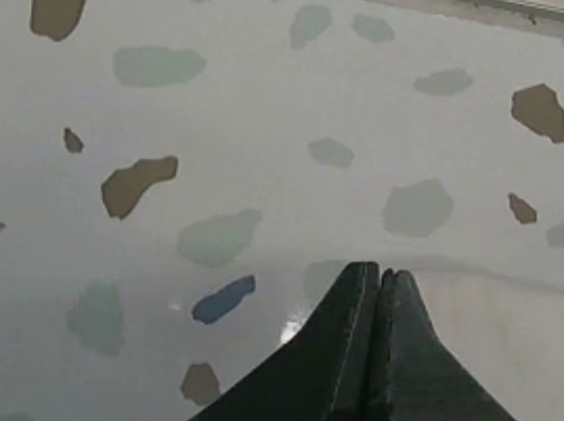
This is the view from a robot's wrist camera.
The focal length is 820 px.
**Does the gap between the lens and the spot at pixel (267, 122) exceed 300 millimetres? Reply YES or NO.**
NO

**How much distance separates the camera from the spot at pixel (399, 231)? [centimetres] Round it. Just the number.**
21

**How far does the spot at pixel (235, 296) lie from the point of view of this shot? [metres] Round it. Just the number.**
0.20

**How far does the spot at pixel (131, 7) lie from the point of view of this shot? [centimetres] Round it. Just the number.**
20

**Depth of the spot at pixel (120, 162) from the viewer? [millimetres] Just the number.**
199

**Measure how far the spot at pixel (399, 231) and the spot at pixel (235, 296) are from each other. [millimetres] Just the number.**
44

